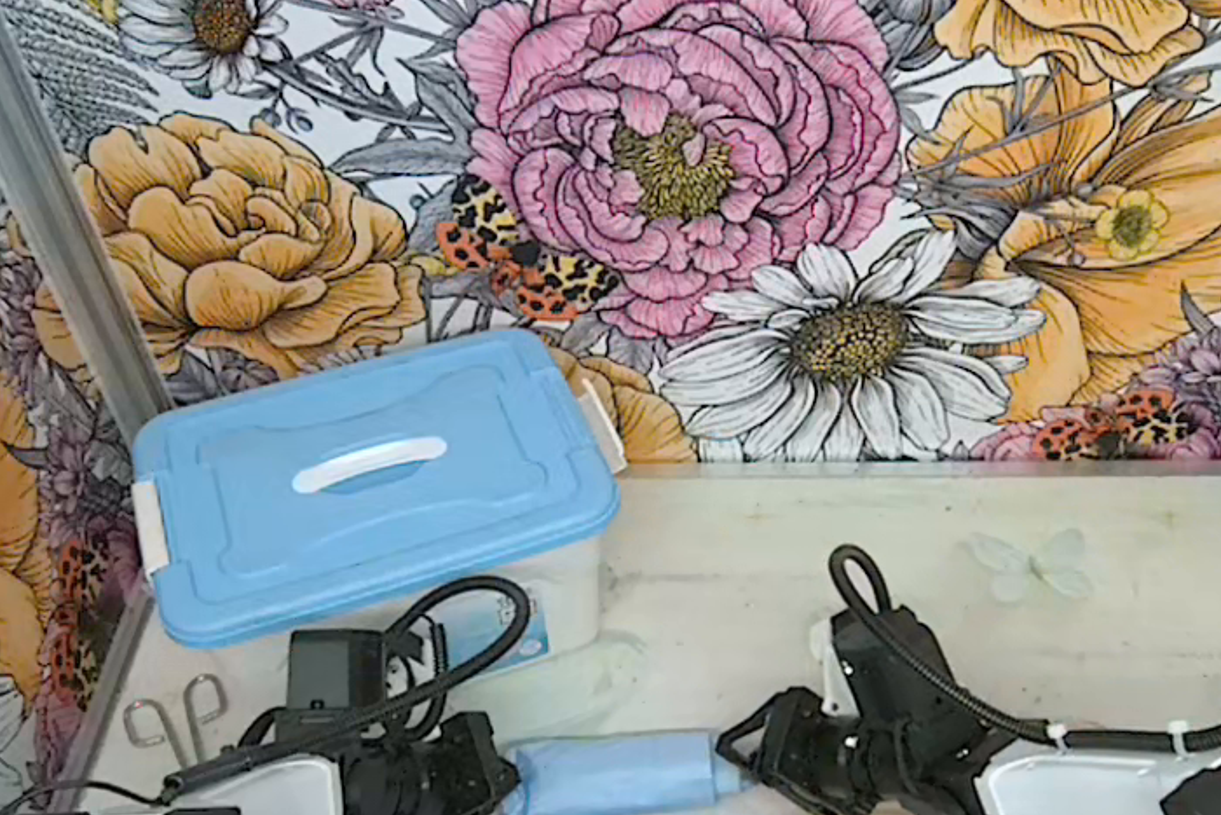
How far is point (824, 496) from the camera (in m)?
1.247
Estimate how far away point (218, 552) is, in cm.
94.2
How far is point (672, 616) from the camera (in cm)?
113.4
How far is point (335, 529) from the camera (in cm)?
95.5
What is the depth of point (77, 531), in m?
1.115
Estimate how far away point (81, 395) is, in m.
1.116
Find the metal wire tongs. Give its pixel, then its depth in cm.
(201, 676), 107.9 cm
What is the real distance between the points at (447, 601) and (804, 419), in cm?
45.5
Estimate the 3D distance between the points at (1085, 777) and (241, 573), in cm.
59.7
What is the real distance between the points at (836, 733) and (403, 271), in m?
0.555
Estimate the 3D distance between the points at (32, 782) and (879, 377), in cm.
78.2
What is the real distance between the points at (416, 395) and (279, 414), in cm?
10.5
